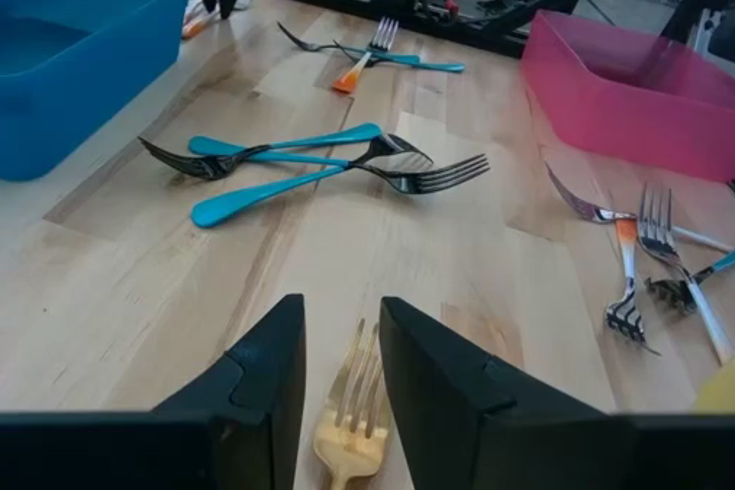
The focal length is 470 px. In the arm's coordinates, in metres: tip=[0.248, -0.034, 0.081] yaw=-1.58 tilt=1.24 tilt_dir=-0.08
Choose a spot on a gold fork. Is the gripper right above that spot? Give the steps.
Gold fork: at (351, 421)
Going straight down, the gripper lands at: (276, 488)
Error right in the image ≈ 0.030 m
Error up in the image ≈ 0.027 m
Image right, in the arm's axes = (cos(yaw), sin(yaw)) = (cos(-1.58), sin(-1.58)) = (-0.009, -1.000)
Image up, in the arm's axes = (-sin(yaw), cos(yaw)) = (1.000, -0.009)
Move = error right × image right + error up × image up = 0.030 × (-0.009, -1.000) + 0.027 × (1.000, -0.009) = (0.027, -0.030) m
Goal = tip + move = (0.248, -0.034) + (0.027, -0.030) = (0.275, -0.064) m
Length of the move = √(0.027² + (-0.030)²) = 0.040 m
Lined up (within 0.02 m)? 0.040 ≥ 0.02, so no
